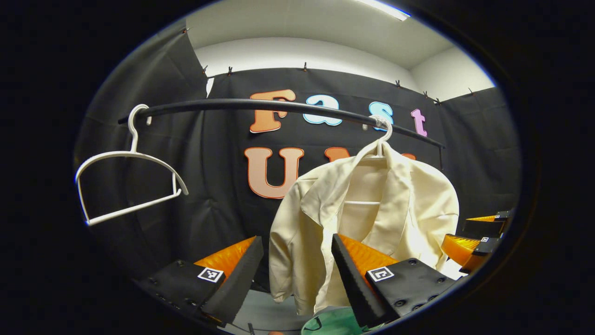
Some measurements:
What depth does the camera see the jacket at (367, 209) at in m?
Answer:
0.253
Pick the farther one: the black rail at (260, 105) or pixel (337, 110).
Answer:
pixel (337, 110)
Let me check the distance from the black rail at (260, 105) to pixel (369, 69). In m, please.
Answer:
1.304
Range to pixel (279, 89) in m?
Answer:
0.831
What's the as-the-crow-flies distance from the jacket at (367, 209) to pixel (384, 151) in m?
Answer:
0.129
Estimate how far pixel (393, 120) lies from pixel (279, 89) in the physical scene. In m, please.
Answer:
0.784
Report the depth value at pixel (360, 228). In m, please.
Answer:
0.257
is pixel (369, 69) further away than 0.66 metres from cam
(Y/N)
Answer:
Y
